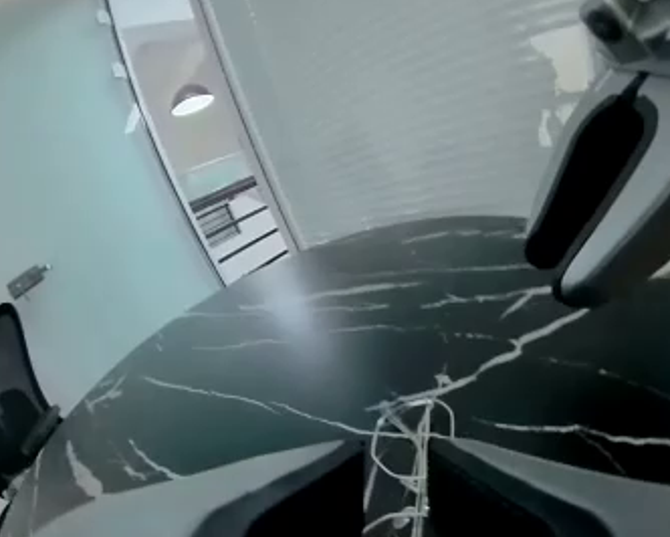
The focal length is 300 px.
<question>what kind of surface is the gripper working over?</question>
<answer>A black tabletop with white marble-style veining.</answer>
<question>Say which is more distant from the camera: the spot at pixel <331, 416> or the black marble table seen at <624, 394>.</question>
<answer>spot at pixel <331, 416></answer>
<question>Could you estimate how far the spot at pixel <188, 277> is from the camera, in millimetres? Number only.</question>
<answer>1638</answer>
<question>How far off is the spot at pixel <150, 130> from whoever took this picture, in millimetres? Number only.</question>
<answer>1515</answer>
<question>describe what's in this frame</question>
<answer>A gripper at the bottom edge holds a tangle of thin pale cord over a dark marble-patterned surface, with another grey and black robot gripper at the upper right and a room behind.</answer>
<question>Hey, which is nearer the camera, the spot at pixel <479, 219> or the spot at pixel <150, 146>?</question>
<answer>spot at pixel <479, 219></answer>
